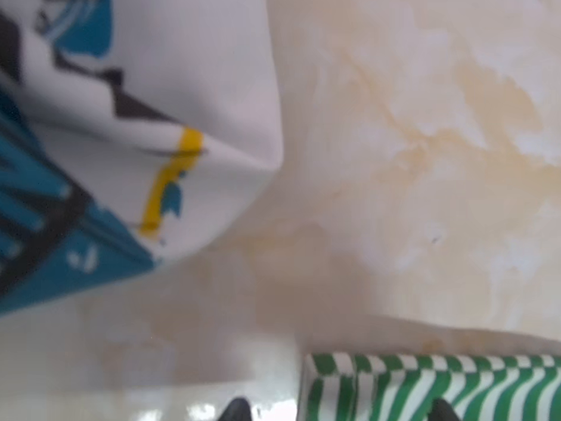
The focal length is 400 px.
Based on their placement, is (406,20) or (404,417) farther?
(404,417)

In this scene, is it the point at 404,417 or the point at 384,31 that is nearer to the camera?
the point at 384,31

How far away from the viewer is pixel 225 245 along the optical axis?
104 millimetres

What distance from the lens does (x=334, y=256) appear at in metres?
0.106

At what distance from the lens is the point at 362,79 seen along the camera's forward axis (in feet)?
0.320

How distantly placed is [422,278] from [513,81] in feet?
0.185

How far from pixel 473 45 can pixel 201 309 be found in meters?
0.095

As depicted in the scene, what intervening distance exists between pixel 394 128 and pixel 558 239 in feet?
0.199

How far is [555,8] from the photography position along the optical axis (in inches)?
3.76

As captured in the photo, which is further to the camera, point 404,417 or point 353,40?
point 404,417

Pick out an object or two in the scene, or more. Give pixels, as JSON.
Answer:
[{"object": "white printed garment", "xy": [182, 40]}]

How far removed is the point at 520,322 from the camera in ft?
0.371

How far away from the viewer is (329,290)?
0.355 feet

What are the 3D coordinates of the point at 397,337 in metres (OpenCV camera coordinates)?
(0.034, 0.034, 0.112)

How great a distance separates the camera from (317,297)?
10.8 centimetres

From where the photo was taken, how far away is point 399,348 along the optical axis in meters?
0.113

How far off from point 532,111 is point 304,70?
0.064 meters

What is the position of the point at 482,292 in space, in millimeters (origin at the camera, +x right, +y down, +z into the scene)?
(59, 23, 111)
